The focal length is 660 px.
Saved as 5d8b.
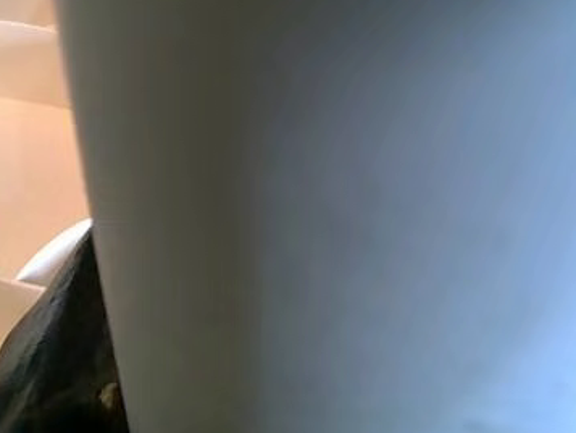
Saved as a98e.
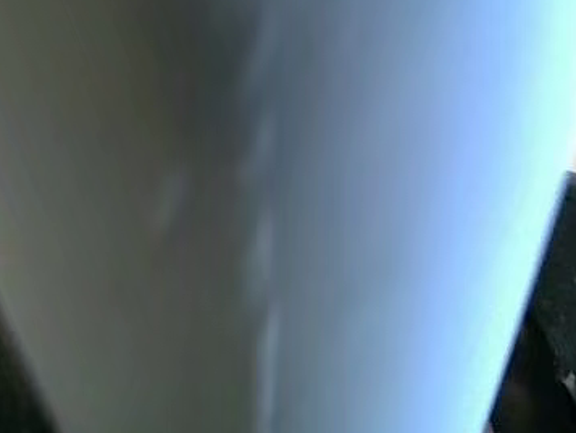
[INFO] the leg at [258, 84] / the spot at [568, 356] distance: 3.9 cm
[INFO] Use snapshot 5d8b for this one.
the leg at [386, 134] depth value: 5.0 cm
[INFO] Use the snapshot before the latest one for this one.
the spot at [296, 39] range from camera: 4.7 cm
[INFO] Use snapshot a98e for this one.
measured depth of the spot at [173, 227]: 5.6 cm
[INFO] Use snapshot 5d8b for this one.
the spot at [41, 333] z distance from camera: 6.3 cm
